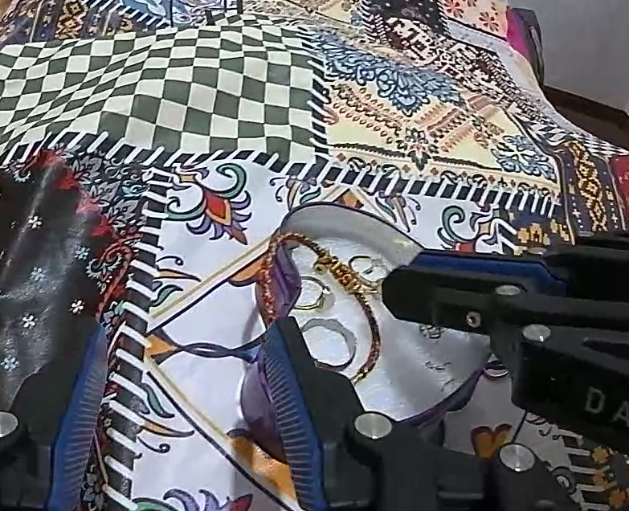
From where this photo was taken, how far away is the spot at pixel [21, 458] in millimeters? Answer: 68mm, roughly.
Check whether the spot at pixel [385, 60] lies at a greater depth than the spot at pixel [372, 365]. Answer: Yes.
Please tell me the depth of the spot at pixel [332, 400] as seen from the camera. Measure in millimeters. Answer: That's 97mm.
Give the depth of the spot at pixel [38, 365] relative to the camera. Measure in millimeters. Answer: Roughly 167mm.
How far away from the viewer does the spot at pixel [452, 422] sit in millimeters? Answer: 190mm, roughly.
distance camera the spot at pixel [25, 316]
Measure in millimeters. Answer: Around 174mm.
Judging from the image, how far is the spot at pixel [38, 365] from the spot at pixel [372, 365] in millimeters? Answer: roughly 126mm
